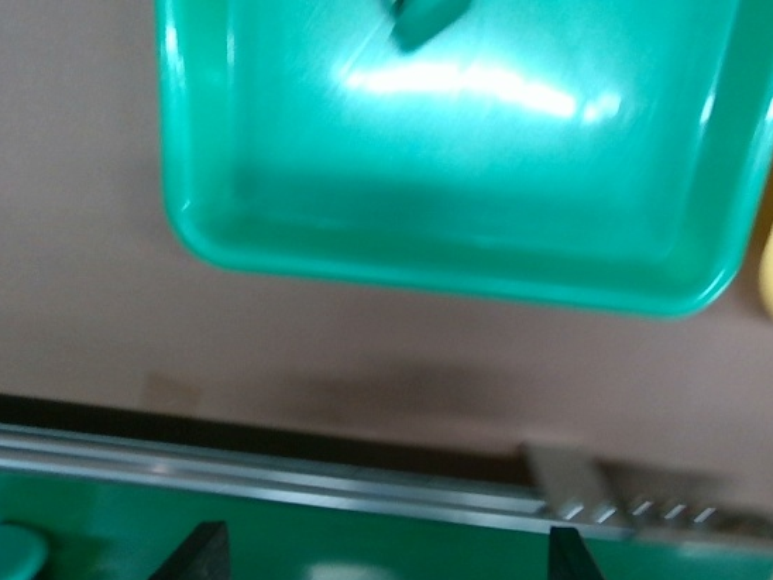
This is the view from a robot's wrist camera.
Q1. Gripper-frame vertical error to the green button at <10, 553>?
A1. 4.0 cm down

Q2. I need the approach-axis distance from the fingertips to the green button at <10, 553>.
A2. 6.6 cm

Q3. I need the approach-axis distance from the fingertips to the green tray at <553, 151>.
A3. 9.8 cm

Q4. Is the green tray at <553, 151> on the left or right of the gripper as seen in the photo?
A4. Right

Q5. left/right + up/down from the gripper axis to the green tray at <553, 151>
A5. 6.8 cm right, 13.5 cm up

